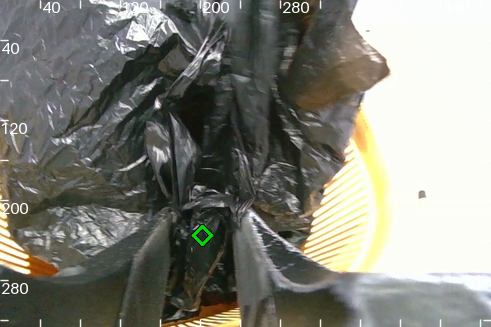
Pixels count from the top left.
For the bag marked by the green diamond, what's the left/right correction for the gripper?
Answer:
0.1 centimeters to the left
